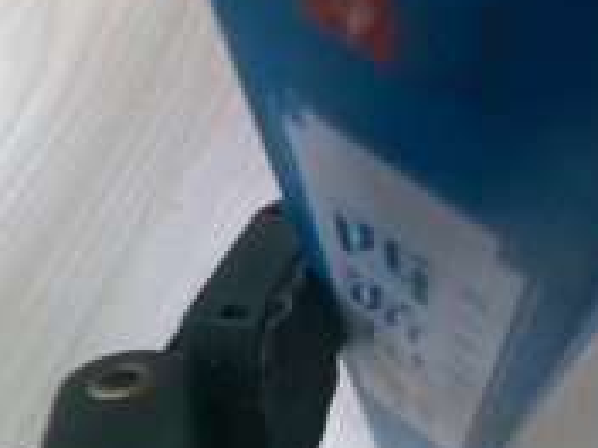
(1) How far does the camera sit from the surface at <52, 235>?
A: 133 mm
B: 281 mm
Solution: B
(2) How far does the camera sit from the surface at <86, 15>?
A: 476 mm
B: 220 mm
C: 324 mm
Solution: C
(3) How far does the camera sit from the surface at <198, 341>?
A: 40 mm
B: 22 mm
C: 12 mm
D: 75 mm
Solution: D
(4) How far does the camera sit from the surface at <134, 22>?
A: 223 mm
B: 320 mm
Solution: B
(5) How far does the camera sit from the surface at <219, 293>?
A: 81 mm
B: 57 mm
C: 115 mm
D: 164 mm
Solution: A
(6) How far does the camera sit from the surface at <229, 286>?
A: 83 mm
B: 179 mm
Solution: A
(7) How far from the camera would you say the surface at <181, 303> is?
A: 86 mm
B: 150 mm
C: 264 mm
Solution: C
